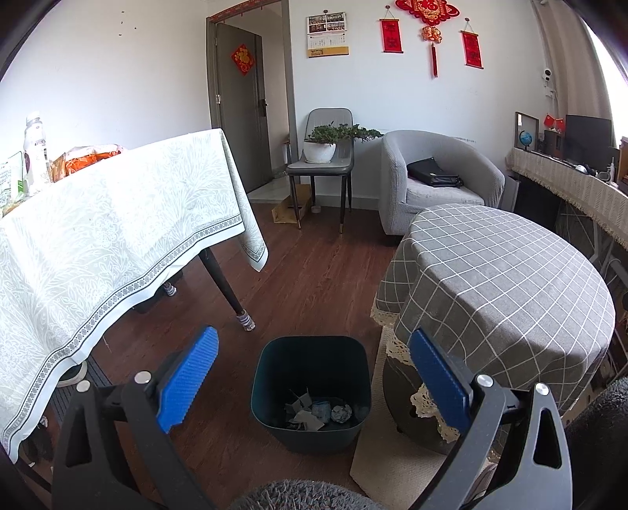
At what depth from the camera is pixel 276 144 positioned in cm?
278.5

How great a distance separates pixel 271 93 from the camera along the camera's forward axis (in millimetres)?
2421

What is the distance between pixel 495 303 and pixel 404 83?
5.840 ft

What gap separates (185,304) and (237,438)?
71.8 centimetres

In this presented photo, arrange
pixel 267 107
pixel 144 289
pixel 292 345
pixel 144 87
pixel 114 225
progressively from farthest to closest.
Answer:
pixel 267 107, pixel 144 87, pixel 292 345, pixel 144 289, pixel 114 225

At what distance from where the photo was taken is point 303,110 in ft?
5.454

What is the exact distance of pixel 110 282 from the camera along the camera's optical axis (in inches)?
13.13

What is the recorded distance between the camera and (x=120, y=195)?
319mm

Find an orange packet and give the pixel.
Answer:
[84,157]

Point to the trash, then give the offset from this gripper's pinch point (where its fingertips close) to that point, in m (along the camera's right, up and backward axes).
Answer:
(319, 412), offset (0.020, -0.388, -0.444)

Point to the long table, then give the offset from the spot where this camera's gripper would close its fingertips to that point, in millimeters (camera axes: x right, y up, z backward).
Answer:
(110, 235), offset (-359, 78, -187)

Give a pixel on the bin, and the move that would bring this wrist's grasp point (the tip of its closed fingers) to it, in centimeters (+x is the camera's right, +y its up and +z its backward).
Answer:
(311, 392), offset (-0.2, -35.8, -50.8)

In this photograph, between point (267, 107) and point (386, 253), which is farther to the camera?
point (267, 107)

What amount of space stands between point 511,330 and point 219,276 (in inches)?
30.26

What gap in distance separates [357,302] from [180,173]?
83.3cm

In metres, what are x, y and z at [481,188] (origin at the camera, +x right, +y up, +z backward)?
(0.986, 0.417, -1.108)

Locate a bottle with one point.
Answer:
(35,151)

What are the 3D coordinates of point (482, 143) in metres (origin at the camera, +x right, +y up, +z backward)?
(1.292, 0.885, -1.330)

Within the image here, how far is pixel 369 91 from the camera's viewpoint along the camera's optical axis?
4.708ft

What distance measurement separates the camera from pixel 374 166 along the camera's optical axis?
1.719 metres

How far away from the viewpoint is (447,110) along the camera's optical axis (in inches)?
51.56

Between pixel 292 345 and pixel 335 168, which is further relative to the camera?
pixel 335 168
